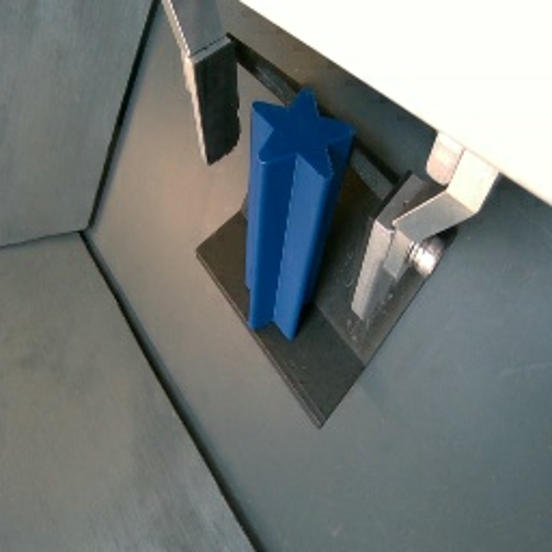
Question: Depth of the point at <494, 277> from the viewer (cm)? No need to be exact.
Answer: 17 cm

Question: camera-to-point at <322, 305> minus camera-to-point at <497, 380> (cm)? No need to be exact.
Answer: 4 cm

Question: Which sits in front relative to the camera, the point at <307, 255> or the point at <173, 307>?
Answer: the point at <307, 255>

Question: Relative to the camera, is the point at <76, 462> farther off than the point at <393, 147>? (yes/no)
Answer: yes

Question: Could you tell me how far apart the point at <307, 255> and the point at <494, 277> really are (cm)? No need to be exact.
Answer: 10 cm

